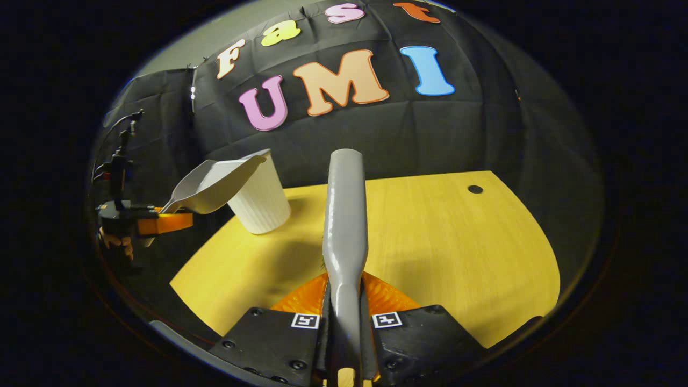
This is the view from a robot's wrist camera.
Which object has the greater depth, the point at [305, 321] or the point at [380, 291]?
point at [380, 291]
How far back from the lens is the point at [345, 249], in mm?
110
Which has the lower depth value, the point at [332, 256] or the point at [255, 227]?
point at [332, 256]
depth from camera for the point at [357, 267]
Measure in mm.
104
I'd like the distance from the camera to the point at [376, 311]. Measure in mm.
76
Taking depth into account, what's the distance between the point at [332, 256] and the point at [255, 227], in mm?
460
